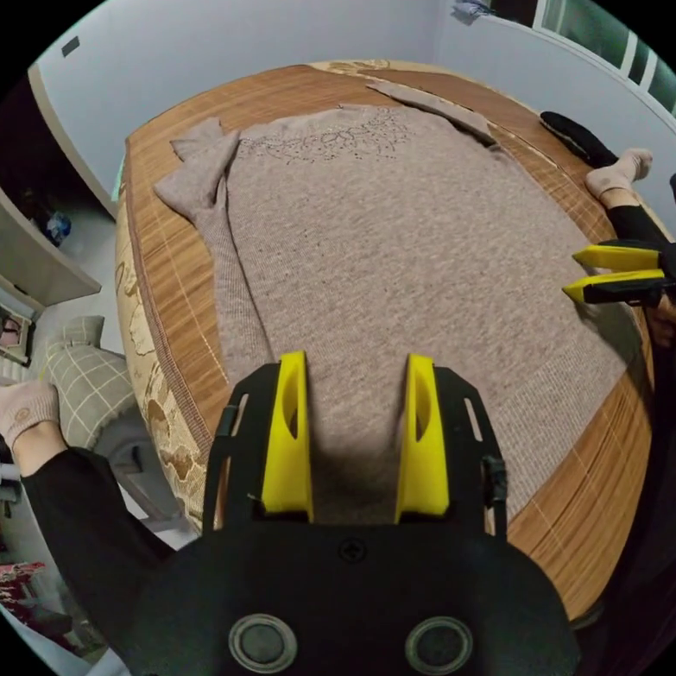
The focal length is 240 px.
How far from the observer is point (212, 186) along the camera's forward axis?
310 mm

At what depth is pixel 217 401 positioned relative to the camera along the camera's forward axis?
205mm

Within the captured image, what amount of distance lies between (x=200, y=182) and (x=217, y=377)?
331mm

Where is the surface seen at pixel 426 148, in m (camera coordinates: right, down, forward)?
(0.153, -0.349, 0.353)

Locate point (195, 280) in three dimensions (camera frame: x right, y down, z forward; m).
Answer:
(-0.168, -0.070, 0.257)

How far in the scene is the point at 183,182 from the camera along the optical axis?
333mm

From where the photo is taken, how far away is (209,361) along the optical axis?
8.64 inches

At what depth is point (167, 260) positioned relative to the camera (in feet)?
0.907

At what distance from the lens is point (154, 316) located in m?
0.245

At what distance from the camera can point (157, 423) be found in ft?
0.701

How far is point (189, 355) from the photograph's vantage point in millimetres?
223

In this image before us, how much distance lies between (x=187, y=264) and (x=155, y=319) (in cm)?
7.8

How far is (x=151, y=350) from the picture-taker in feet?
0.765

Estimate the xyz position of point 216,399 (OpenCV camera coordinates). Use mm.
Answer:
(-114, 55, 206)
